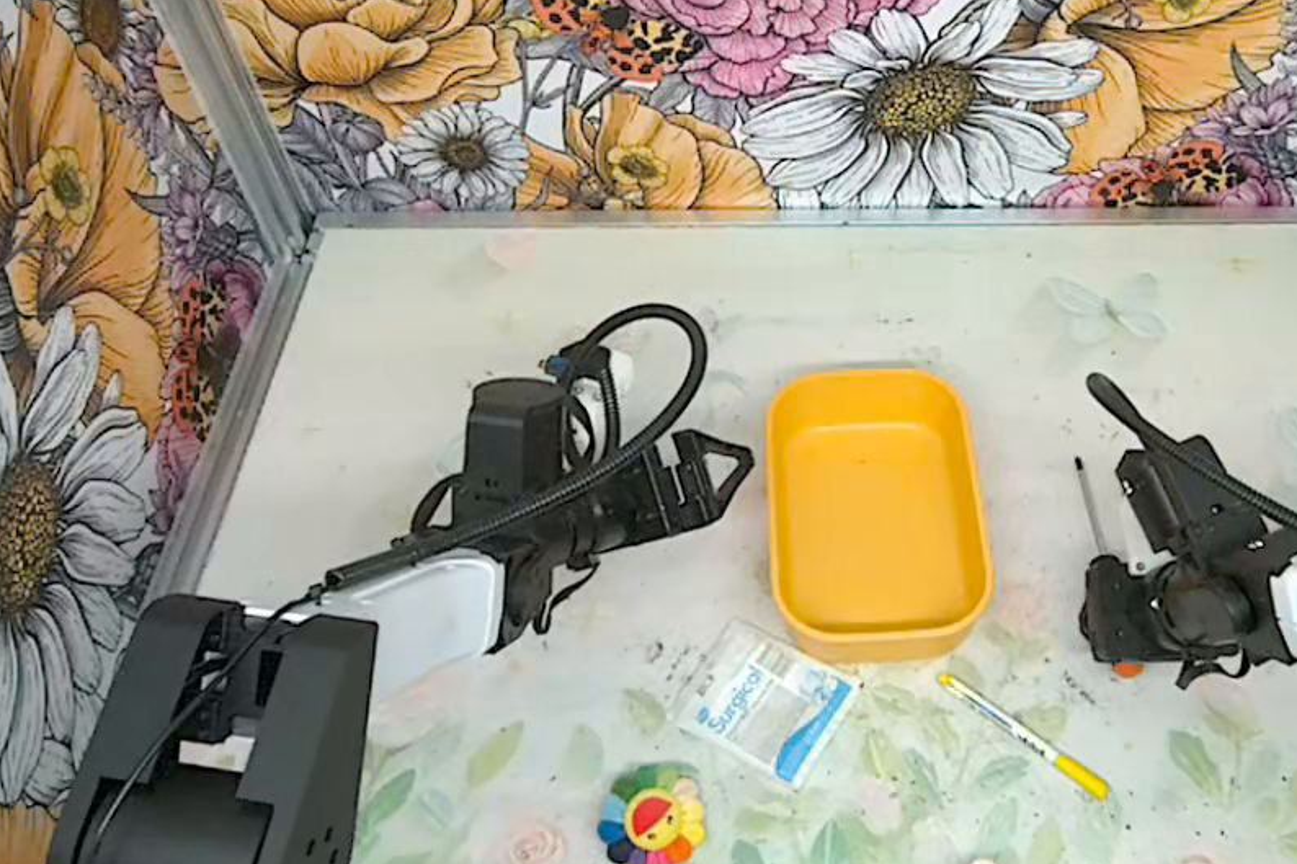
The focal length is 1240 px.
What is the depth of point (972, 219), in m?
1.28
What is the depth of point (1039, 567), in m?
0.99
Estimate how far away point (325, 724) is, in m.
0.48
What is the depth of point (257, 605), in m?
0.53
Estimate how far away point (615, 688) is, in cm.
92.7
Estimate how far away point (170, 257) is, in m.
1.07
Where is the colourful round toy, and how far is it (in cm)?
(654, 819), 84.9 cm
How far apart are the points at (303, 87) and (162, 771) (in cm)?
82.6
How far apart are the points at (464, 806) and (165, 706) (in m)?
0.43
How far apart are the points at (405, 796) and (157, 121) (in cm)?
59.7
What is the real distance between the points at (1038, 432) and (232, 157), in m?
0.79
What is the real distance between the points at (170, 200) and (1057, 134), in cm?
80.4
